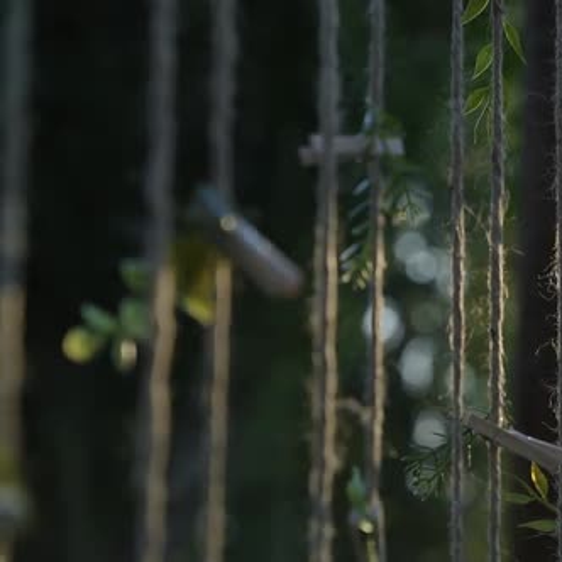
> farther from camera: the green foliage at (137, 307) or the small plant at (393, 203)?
The small plant
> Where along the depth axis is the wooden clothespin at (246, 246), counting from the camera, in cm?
94.7 centimetres
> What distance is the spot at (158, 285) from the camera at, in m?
0.916 metres
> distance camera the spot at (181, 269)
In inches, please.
38.6 inches
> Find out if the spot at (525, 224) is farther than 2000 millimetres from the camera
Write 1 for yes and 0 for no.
0
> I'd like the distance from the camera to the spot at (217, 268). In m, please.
0.968 metres
